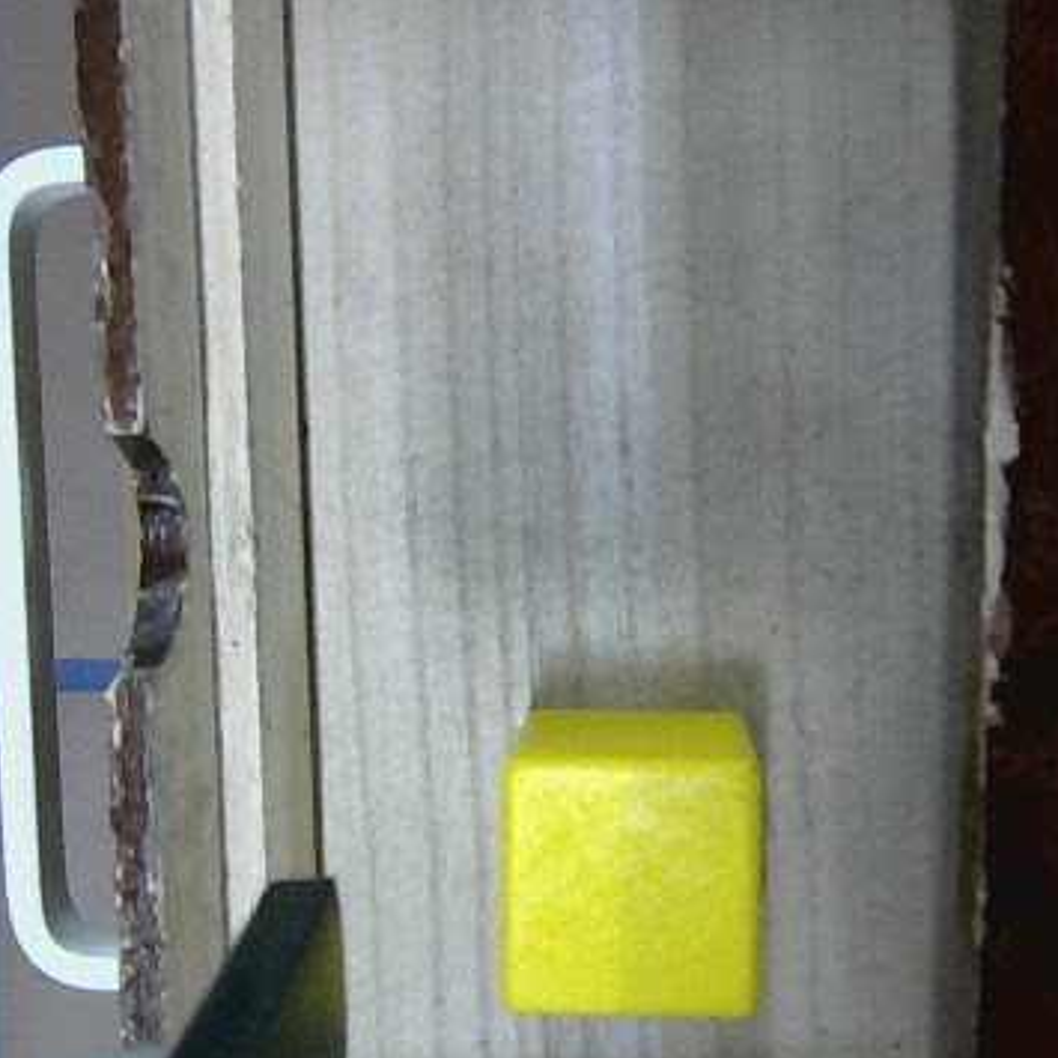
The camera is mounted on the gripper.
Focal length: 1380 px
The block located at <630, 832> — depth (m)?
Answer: 0.262 metres
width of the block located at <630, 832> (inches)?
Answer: 1.9 inches
